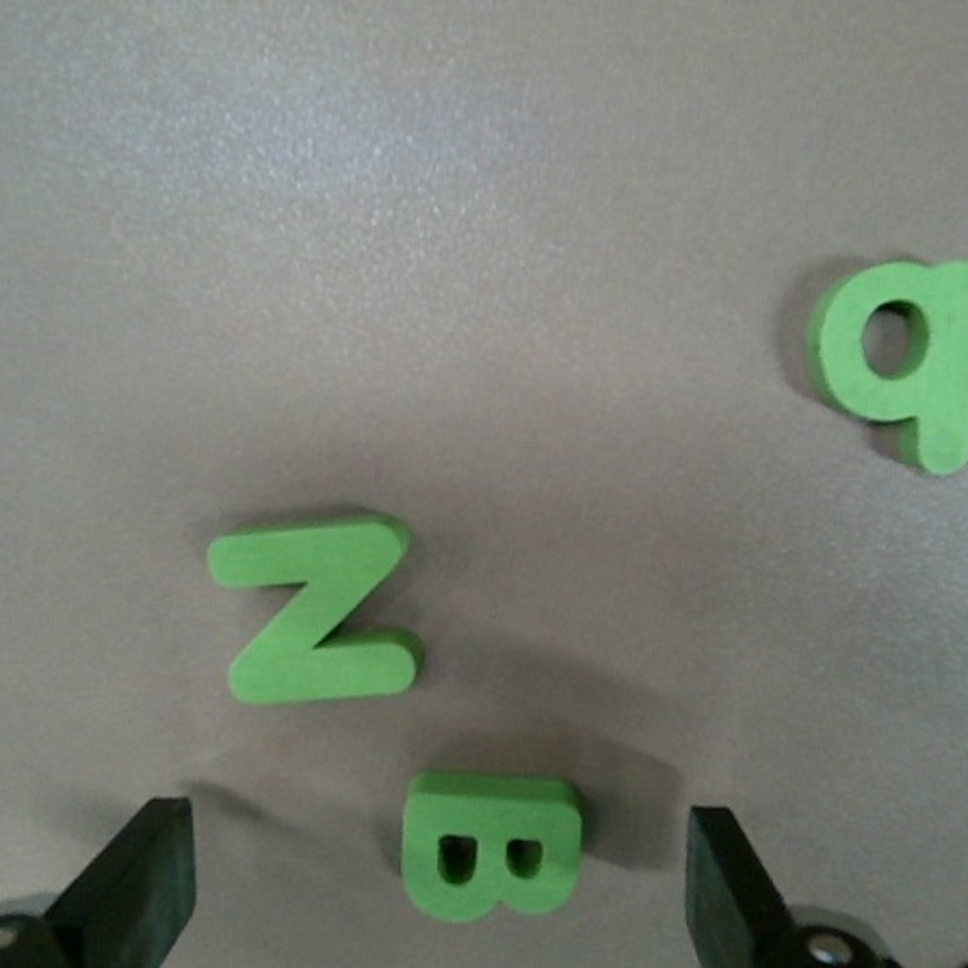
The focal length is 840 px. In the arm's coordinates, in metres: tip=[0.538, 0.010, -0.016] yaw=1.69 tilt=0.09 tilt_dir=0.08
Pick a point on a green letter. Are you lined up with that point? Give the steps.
Green letter: pixel (927, 395)
Spot straight below the gripper: (441, 846)
Offset right in the picture ≈ 0.079 m
Offset up in the picture ≈ 0.086 m
Picture right, in the arm's axes = (cos(yaw), sin(yaw)) = (cos(1.69), sin(1.69)) = (-0.119, 0.993)
Picture up, in the arm's axes = (-sin(yaw), cos(yaw)) = (-0.993, -0.119)
Move = offset right * picture right + offset up * picture up = 0.079 * (-0.119, 0.993) + 0.086 * (-0.993, -0.119) = (-0.095, 0.068) m
Goal = tip + move = (0.538, 0.010) + (-0.095, 0.068) = (0.443, 0.078) m
Distance to move = sqrt((-0.095)^2 + 0.068^2) = 0.117 m
Lined up (within 0.02 m)? 0.117 >= 0.02, so no
